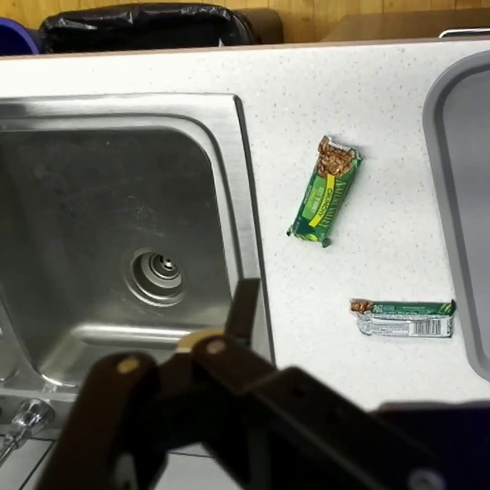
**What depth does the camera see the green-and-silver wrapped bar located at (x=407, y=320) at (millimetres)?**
626

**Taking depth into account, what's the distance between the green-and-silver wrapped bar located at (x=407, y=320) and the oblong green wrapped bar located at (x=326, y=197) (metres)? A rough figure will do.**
0.20

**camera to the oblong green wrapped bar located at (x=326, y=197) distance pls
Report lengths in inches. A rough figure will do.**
21

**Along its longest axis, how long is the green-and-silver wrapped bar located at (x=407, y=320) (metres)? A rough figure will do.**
0.12

